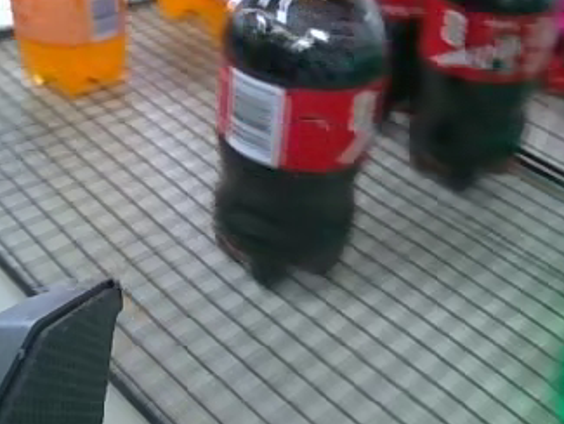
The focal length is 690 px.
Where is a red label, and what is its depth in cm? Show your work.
Position in the image: (304, 131)
Opposite edges: (218, 113), (374, 129)
Size in the image = sqrt((374 - 218)**2 + (129 - 113)**2) = 157 px
Real size ~ 6.2 cm
Depth = focal length * real size / size in the image = 690 * 6.2 / 157 = 27.2 cm
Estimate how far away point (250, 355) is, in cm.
27.5
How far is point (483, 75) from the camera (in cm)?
31.8
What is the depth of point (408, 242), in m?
0.34
